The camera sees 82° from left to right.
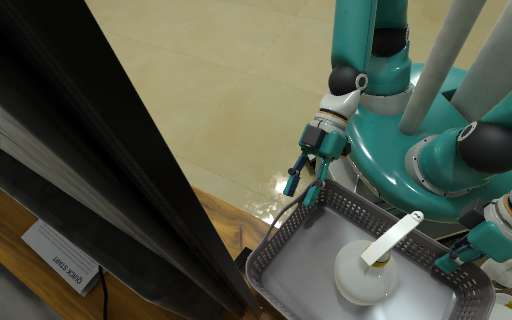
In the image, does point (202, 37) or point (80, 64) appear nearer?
point (80, 64)

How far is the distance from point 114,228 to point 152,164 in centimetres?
23.0

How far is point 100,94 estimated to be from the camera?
0.284ft

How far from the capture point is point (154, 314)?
21.71 inches

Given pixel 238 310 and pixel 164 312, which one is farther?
pixel 164 312

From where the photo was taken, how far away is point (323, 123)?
1.775 feet

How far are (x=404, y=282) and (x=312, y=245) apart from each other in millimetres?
173

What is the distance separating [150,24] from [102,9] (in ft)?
1.656

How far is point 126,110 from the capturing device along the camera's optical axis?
0.097 m

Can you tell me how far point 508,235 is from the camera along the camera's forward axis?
38.4 centimetres

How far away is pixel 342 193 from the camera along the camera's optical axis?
0.587 m

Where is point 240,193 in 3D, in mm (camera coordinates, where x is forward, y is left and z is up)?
(1178, 62, -133)

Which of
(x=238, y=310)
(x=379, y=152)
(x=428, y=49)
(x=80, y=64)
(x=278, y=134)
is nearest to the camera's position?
(x=80, y=64)

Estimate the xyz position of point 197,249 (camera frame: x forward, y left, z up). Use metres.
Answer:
(0.209, 0.041, -0.063)

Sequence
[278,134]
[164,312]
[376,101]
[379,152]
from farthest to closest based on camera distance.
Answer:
[278,134], [376,101], [379,152], [164,312]

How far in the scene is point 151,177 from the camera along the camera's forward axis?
0.395 ft

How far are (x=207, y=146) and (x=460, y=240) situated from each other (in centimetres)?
103.2

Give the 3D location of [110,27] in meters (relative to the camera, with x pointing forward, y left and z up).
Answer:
(2.021, 0.992, 0.903)

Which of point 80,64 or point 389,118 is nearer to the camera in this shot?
point 80,64

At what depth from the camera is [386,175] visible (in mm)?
751

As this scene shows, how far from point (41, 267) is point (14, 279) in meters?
0.086

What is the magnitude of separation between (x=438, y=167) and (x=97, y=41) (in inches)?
28.18

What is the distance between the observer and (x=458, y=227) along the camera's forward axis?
0.860 m
